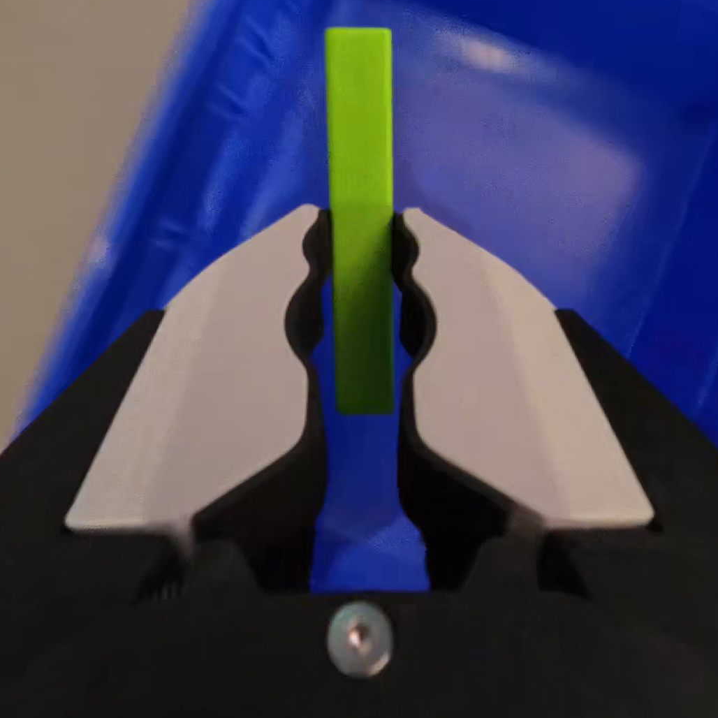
What is the distance between the surface at <463, 389> and the surface at <653, 84>, measured point to point?
(1) 69.7 centimeters
(2) 22.0 centimeters
(3) 39.1 centimeters
2
How do the surface at <463, 389> and the surface at <596, 135> compare, which is closer to the camera?
(1) the surface at <463, 389>
(2) the surface at <596, 135>
1
How far away from the viewer does the surface at <653, 84> sit?
(1) 13.5 centimeters
(2) 8.1 centimeters
(3) 22.4 centimeters
3
Which is nearest the camera out of the surface at <552, 512> and the surface at <563, 36>?
(1) the surface at <563, 36>
(2) the surface at <552, 512>
2
How far does the surface at <594, 480> lie from the point of view of this shot?
(1) 7.2 centimeters
(2) 3.4 centimeters
1
Is the surface at <82, 647> less than 9 centimeters out from the lens?
(1) No
(2) Yes
2
